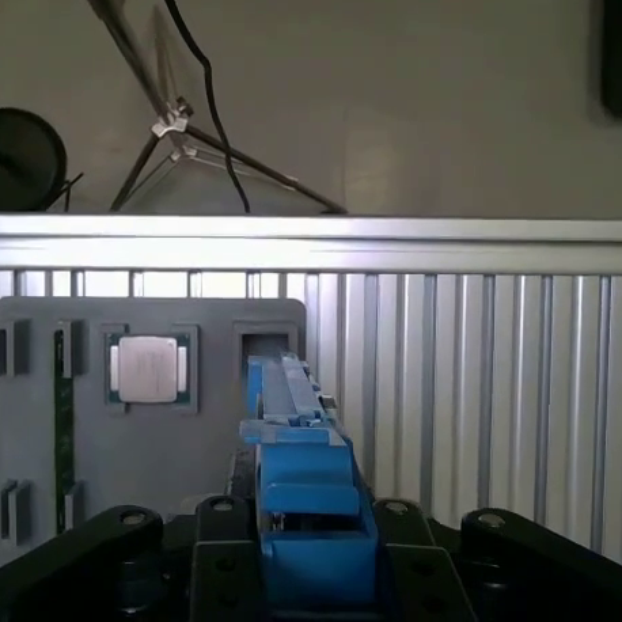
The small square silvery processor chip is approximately 3.7 centimeters in width.
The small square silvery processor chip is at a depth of 34.1 centimeters.
